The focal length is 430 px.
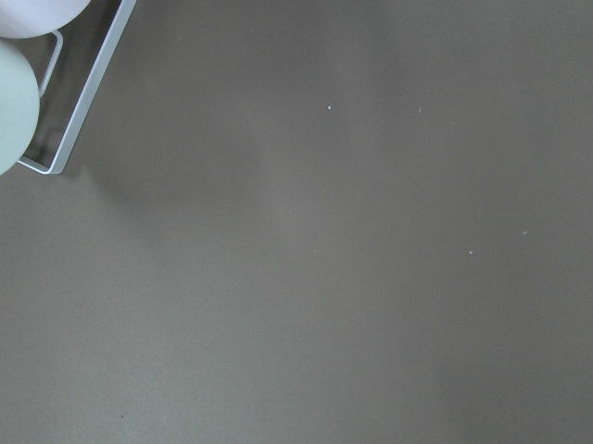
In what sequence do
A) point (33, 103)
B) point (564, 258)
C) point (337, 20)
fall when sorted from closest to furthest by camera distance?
point (33, 103), point (337, 20), point (564, 258)

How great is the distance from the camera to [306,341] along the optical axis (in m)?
0.309

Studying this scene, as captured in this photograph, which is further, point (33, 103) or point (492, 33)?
point (492, 33)

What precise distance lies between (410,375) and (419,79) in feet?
0.679

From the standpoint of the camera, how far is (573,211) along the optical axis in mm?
295

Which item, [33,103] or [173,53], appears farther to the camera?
[173,53]

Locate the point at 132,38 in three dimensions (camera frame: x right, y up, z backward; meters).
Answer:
(-0.108, 0.122, -0.281)

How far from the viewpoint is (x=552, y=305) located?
0.304m

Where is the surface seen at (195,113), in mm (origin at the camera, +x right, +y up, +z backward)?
(-67, 74, -287)

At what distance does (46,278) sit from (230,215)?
0.138m

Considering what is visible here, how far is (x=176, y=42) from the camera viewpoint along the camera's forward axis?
0.923 ft

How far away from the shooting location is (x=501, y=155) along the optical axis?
29.1 cm

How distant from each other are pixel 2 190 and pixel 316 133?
0.219 m

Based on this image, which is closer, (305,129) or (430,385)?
(305,129)

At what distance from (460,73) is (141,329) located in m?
0.281

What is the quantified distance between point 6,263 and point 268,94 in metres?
0.218

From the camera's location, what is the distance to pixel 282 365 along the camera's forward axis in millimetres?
311

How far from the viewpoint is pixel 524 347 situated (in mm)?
309

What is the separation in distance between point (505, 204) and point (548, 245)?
4.3 cm

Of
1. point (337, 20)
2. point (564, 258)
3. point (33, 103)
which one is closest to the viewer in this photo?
point (33, 103)

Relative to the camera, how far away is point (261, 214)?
297mm

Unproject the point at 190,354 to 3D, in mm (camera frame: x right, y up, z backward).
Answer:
(-77, -94, -310)

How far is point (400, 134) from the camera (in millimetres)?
289
